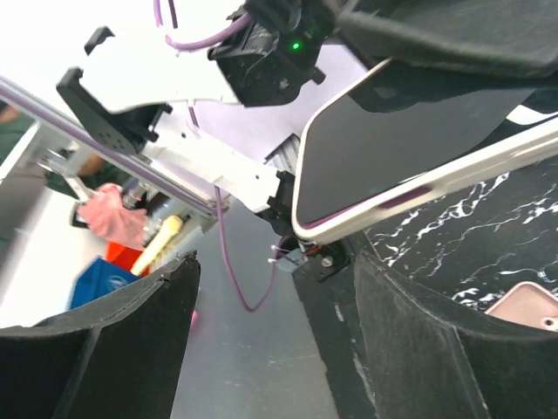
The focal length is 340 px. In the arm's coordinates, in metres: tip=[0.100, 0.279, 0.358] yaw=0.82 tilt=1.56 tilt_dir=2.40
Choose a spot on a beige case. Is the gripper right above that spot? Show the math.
Beige case: pixel (527, 305)
Going straight down, the gripper lands at: (492, 393)
Offset right in the image ~ 0.066 m
Offset up in the image ~ 0.076 m
Image right, in the arm's axes = (cos(yaw), sin(yaw)) = (cos(0.82), sin(0.82)) = (0.682, 0.731)
Image up, in the arm's axes = (-sin(yaw), cos(yaw)) = (-0.731, 0.682)
Move = offset right * image right + offset up * image up = 0.066 * (0.682, 0.731) + 0.076 * (-0.731, 0.682) = (-0.011, 0.100) m
Goal = tip + move = (0.100, 0.279) + (-0.011, 0.100) = (0.089, 0.379) m
Length of the move = sqrt((-0.011)**2 + 0.100**2) = 0.101 m
Lined up (within 0.02 m)? 0.101 >= 0.02, so no
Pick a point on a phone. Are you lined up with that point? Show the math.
Phone: pixel (411, 135)
Going straight down, the gripper lands at: (492, 393)
Offset right in the image ~ 0.071 m (measured parallel to the ground, though from here the point appears left of the landing spot)
Offset up in the image ~ 0.012 m
Image right, in the arm's axes = (cos(yaw), sin(yaw)) = (cos(0.82), sin(0.82)) = (0.682, 0.731)
Image up, in the arm's axes = (-sin(yaw), cos(yaw)) = (-0.731, 0.682)
Move = offset right * image right + offset up * image up = 0.071 * (0.682, 0.731) + 0.012 * (-0.731, 0.682) = (0.040, 0.060) m
Goal = tip + move = (0.100, 0.279) + (0.040, 0.060) = (0.140, 0.339) m
Length of the move = sqrt(0.040**2 + 0.060**2) = 0.072 m
Lined up (within 0.02 m)? 0.072 >= 0.02, so no
